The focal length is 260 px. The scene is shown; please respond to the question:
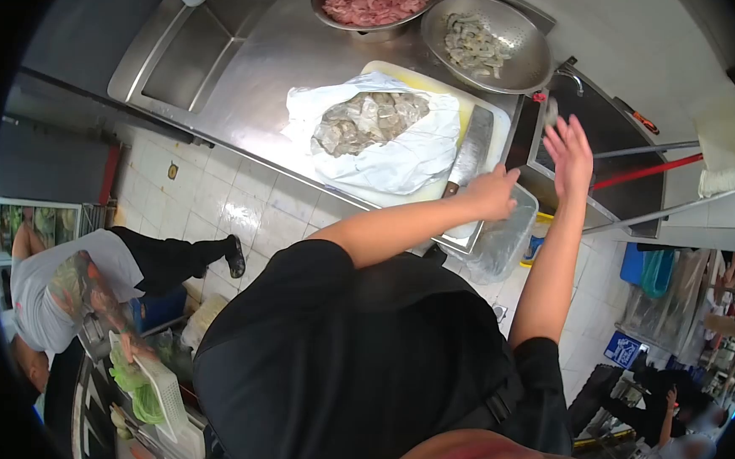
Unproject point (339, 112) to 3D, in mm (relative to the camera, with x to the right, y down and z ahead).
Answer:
(-66, -262, 539)

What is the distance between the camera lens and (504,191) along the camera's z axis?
0.417 metres

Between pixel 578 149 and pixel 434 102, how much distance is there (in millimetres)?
324

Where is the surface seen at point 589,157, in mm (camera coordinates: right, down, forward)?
(358, -114, 294)

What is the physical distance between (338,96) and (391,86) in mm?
118

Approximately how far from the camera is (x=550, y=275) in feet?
1.072

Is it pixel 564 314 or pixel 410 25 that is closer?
pixel 564 314

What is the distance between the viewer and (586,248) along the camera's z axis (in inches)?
52.07

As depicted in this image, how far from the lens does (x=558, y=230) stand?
33.6 centimetres

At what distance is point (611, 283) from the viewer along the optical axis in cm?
126.1

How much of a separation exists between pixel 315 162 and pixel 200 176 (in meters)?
1.493

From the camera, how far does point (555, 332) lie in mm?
308

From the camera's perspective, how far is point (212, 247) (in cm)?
127.0

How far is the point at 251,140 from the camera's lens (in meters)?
0.620

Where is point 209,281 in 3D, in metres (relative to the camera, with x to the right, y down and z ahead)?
(-1.106, 0.367, 1.544)

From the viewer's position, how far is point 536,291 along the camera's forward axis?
1.103 ft

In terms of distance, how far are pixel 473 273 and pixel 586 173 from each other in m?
0.674

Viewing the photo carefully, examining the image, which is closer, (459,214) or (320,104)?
(459,214)

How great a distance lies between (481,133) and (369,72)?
0.982 feet

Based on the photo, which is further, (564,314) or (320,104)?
(320,104)

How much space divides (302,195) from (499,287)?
1.275 metres
